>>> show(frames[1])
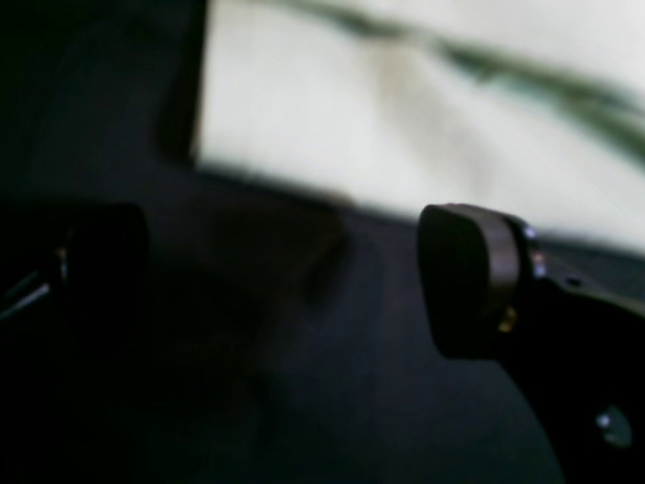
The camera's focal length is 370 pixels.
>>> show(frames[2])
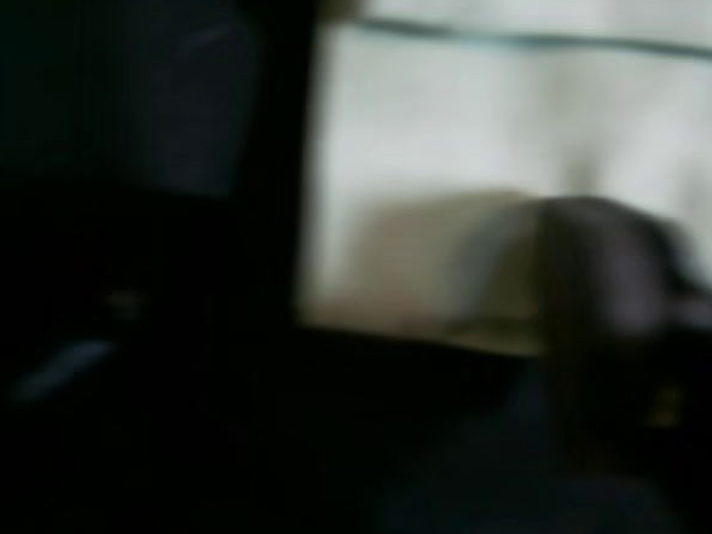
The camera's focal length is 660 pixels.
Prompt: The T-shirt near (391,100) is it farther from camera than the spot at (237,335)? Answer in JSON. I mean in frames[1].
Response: {"result": true}

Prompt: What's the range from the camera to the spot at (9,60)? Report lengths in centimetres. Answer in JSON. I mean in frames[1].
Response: {"result_cm": 11.3}

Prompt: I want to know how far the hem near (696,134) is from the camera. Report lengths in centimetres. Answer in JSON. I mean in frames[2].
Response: {"result_cm": 9.8}

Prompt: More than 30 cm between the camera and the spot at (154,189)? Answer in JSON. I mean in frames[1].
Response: {"result": false}

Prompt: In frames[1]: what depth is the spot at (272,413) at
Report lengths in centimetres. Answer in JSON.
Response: {"result_cm": 12.4}

